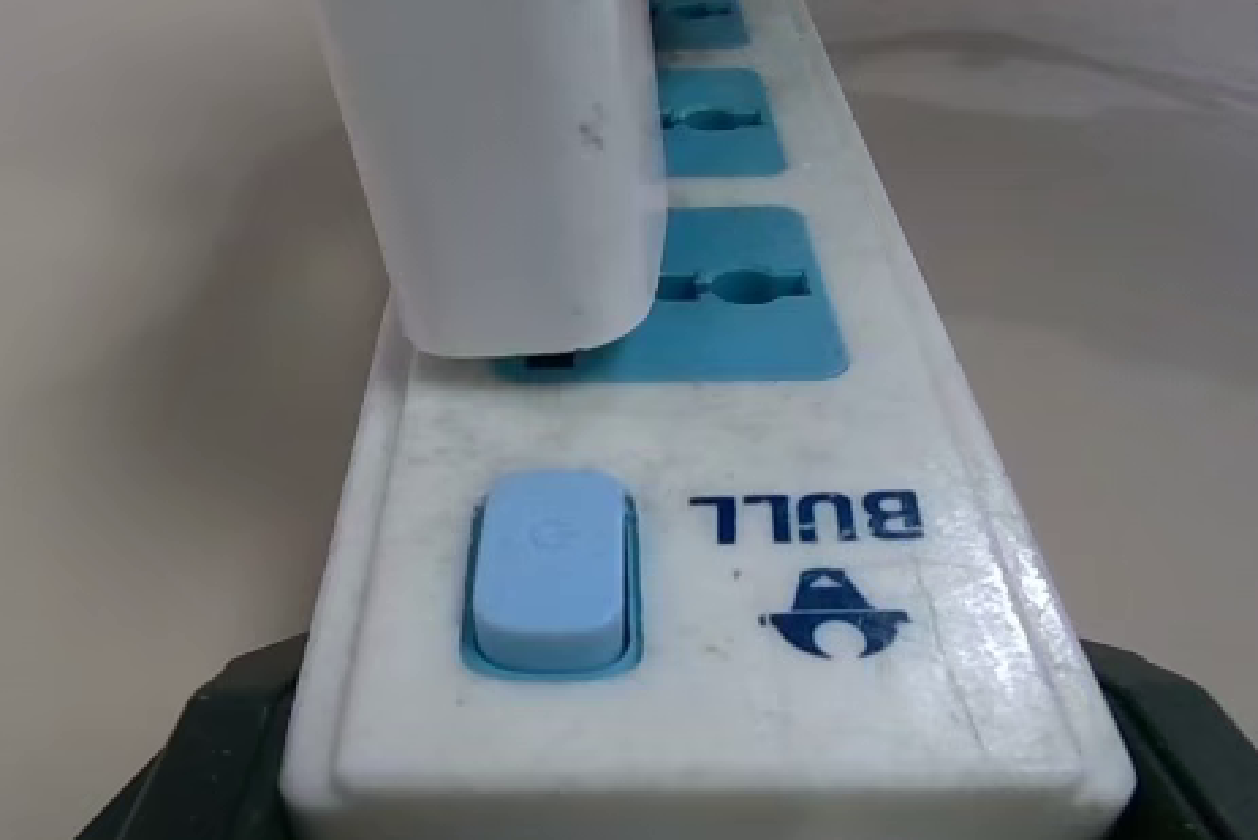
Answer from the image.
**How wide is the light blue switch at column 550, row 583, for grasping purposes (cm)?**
1.1 cm

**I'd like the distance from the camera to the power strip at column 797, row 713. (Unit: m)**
0.072 m

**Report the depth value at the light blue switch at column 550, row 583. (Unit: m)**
0.076 m

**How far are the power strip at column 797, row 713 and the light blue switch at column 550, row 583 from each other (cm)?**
1.9 cm

